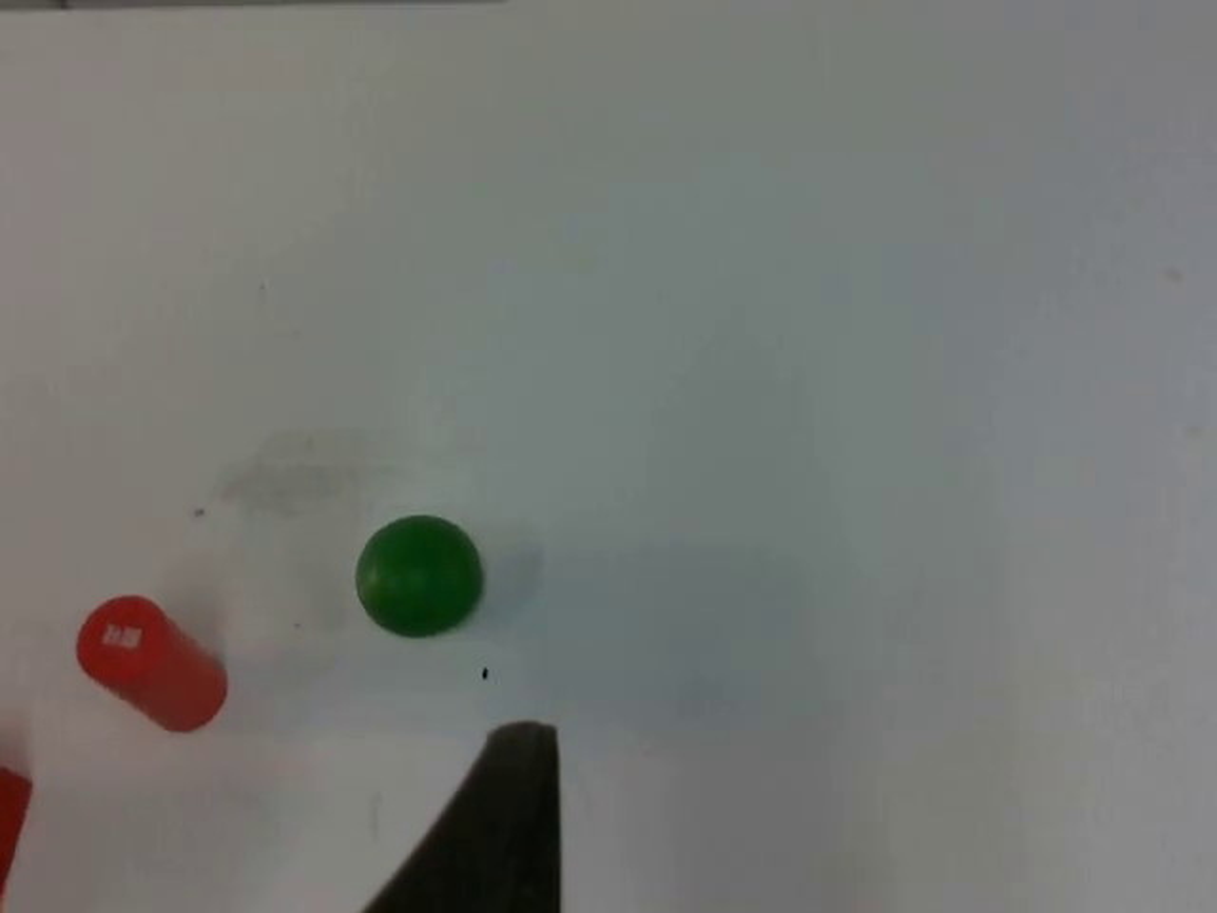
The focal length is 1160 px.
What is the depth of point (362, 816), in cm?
39.1
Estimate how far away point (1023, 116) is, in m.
0.540
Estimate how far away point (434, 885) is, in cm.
7.9
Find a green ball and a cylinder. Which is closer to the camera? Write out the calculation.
Green ball: at (421, 575), depth ≈ 39.3 cm
Cylinder: at (134, 651), depth ≈ 35.7 cm
Comparison: 35.7 < 39.3
Closer: cylinder
